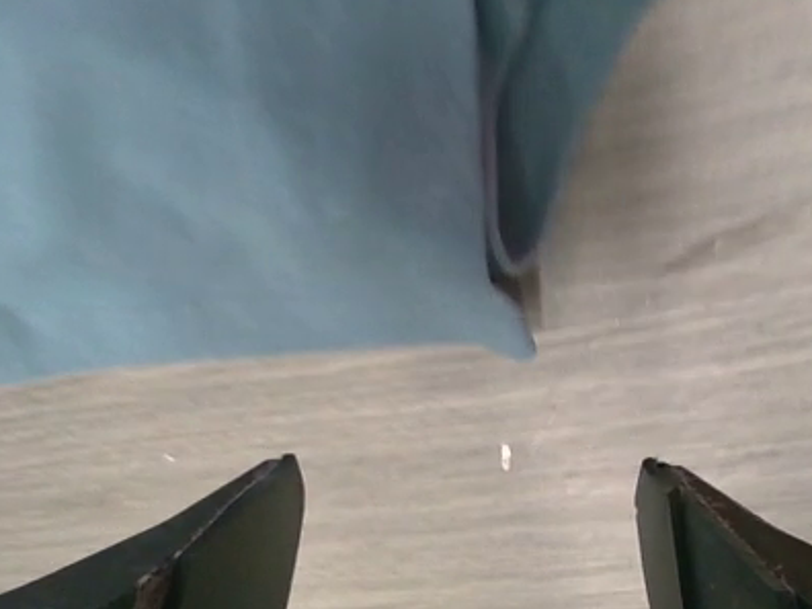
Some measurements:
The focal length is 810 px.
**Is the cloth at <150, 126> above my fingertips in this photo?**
yes

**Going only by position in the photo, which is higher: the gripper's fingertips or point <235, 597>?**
the gripper's fingertips

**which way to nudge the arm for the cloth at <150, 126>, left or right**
left

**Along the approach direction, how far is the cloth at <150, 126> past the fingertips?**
approximately 0.08 meters

